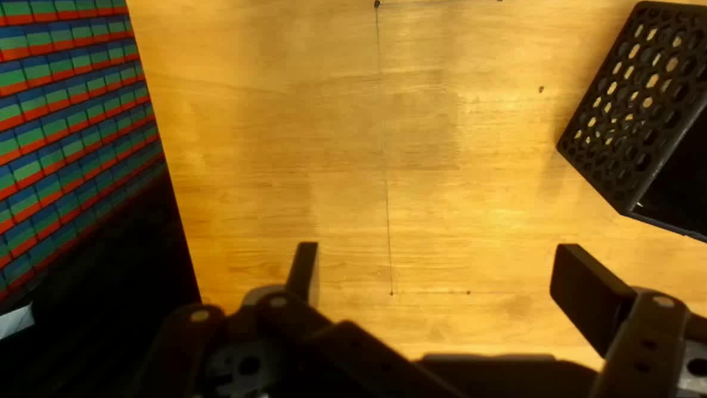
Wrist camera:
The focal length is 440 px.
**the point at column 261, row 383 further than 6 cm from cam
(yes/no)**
Yes.

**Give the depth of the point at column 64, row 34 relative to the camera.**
65.0 cm.

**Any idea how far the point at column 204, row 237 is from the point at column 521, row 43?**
37.6 cm.

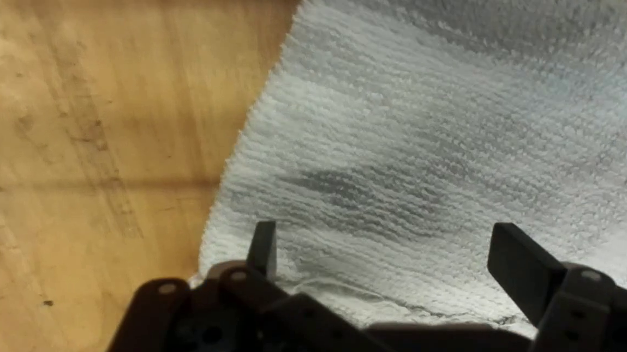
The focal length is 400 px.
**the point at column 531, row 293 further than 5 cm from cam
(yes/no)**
Yes.

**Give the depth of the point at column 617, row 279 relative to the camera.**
19.1 cm.

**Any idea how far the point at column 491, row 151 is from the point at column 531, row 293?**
6.5 cm.

